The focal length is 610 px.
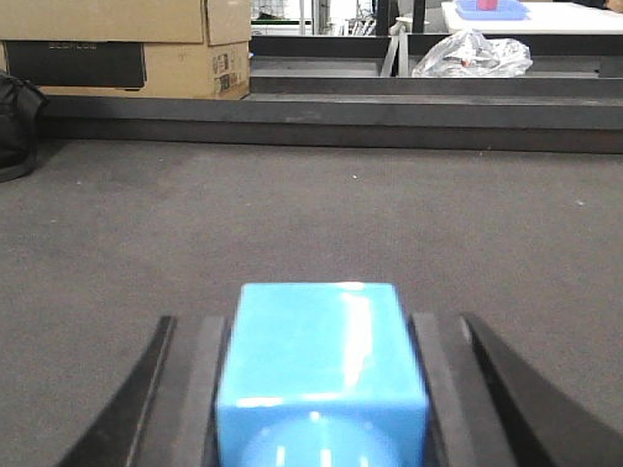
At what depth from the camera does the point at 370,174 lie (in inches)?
34.41

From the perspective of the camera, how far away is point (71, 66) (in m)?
0.99

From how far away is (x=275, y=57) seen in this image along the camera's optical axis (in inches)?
68.91

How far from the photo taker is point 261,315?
0.340 ft

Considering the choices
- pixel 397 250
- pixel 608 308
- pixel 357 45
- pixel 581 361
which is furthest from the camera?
pixel 357 45

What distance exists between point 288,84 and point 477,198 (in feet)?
1.73

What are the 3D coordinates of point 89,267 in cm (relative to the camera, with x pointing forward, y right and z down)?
(68.3, -24.4, 3.7)

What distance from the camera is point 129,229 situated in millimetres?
756

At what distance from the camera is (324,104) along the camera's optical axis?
0.94 metres

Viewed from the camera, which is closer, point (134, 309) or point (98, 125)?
point (134, 309)

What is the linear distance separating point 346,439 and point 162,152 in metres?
0.93

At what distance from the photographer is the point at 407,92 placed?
1.11 m

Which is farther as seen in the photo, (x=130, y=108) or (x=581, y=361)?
(x=130, y=108)

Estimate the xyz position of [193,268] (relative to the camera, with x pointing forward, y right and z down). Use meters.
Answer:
(0.675, -0.129, 0.038)

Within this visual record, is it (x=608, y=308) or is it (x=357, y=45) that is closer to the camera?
(x=608, y=308)

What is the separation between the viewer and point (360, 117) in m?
0.94

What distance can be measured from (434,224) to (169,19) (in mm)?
521

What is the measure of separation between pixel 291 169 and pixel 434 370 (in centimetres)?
79.2

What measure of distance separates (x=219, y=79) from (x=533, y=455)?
98.5cm

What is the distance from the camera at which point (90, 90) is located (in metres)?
1.00

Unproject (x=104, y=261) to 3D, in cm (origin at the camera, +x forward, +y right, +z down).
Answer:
(69.3, -23.1, 3.1)

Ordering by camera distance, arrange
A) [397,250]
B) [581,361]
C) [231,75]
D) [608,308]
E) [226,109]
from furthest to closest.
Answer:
[231,75] → [226,109] → [397,250] → [608,308] → [581,361]

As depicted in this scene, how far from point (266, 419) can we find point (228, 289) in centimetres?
56.1
